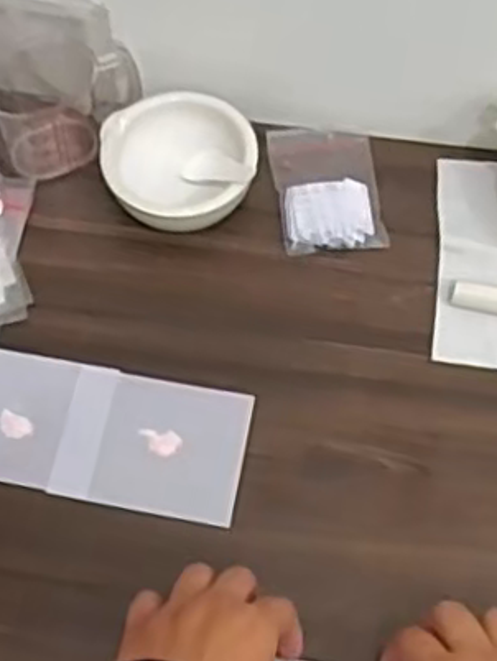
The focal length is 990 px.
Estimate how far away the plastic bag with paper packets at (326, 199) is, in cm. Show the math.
Opposite edges: (325, 131), (325, 252)
Actual size ≈ 8.2 cm
Size in the image = 252 - 131 = 121 px
Distance from the camera = focal length * actual size / size in the image = 990 * 8.2 / 121 = 67.1 cm
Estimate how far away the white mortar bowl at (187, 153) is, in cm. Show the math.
Opposite edges: (98, 159), (259, 159)
Actual size ≈ 10.7 cm
Size in the image = 259 - 98 = 161 px
Distance from the camera = focal length * actual size / size in the image = 990 * 10.7 / 161 = 65.8 cm
